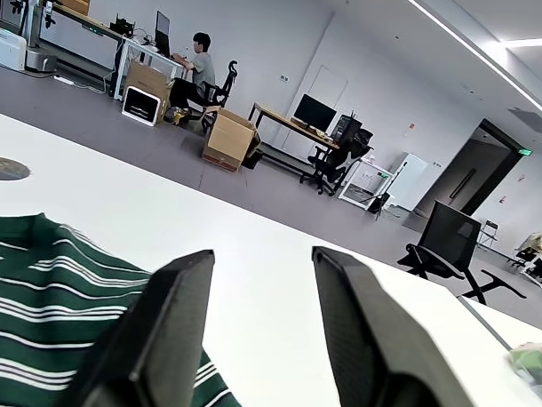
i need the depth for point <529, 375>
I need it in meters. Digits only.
0.400

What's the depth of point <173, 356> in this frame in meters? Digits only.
0.061

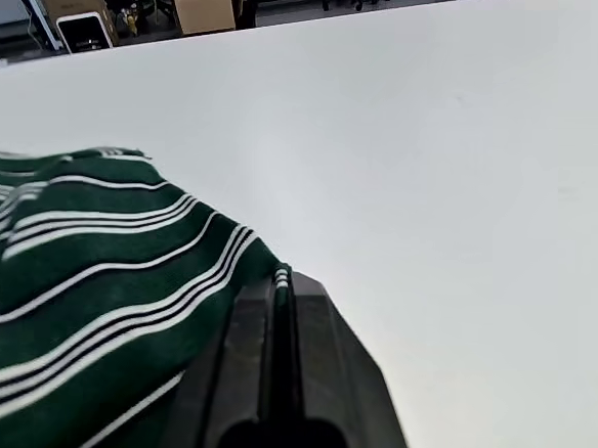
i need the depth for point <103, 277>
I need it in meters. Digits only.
0.103

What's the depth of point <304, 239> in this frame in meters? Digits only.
0.125

